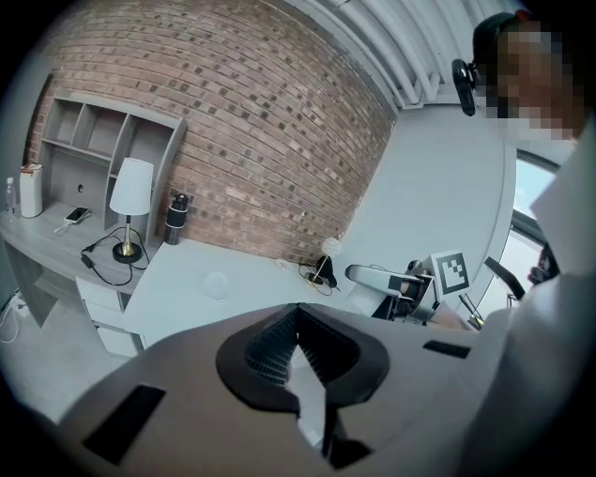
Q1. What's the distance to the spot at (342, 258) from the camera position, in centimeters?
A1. 129.3 centimeters.

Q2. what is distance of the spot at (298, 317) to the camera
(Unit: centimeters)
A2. 10.2 centimeters.

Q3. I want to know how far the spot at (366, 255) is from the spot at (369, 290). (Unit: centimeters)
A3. 104.5 centimeters.

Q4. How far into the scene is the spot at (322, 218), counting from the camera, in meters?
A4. 1.116 meters.

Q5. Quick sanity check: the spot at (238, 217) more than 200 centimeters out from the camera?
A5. No.

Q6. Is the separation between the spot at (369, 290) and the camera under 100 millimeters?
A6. No.

